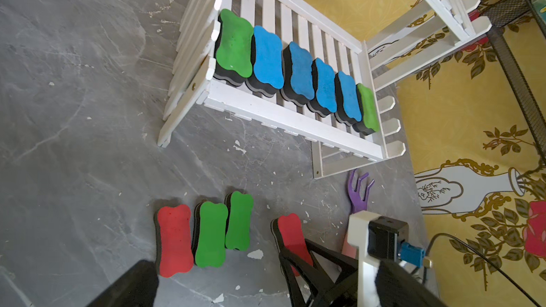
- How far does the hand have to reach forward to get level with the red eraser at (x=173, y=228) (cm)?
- 13.8 cm
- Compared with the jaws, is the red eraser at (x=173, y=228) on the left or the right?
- left
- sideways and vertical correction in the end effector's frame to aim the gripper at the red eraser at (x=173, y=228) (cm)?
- left by 10.3 cm; down by 11.9 cm
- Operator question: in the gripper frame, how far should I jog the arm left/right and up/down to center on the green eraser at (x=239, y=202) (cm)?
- left by 3.3 cm; down by 13.2 cm
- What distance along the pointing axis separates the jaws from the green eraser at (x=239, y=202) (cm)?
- 19.6 cm
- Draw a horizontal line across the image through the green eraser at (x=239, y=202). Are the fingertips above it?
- no
